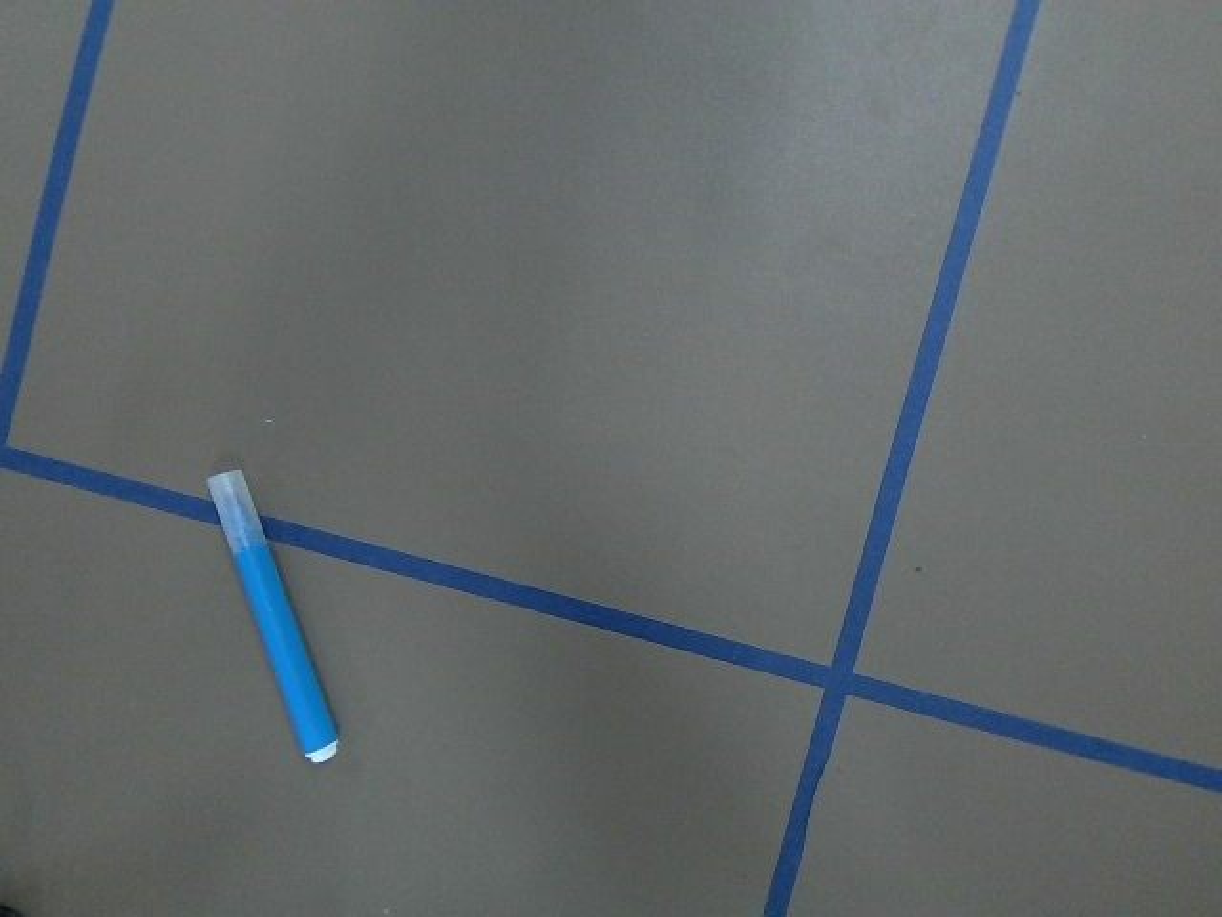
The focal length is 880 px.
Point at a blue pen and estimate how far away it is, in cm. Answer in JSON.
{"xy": [231, 495], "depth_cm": 38.6}
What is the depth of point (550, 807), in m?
0.395
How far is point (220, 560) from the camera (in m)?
0.397
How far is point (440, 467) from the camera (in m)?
0.395
